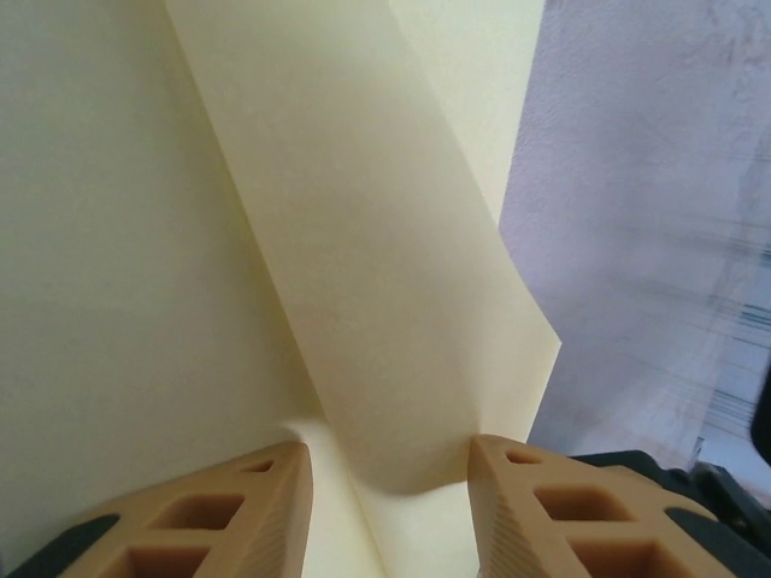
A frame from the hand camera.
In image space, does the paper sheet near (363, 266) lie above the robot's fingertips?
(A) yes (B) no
(A) yes
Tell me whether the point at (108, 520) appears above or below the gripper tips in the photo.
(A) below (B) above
(A) below
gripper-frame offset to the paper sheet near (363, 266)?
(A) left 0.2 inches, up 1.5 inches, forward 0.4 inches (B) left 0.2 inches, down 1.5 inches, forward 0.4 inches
(A) left 0.2 inches, up 1.5 inches, forward 0.4 inches
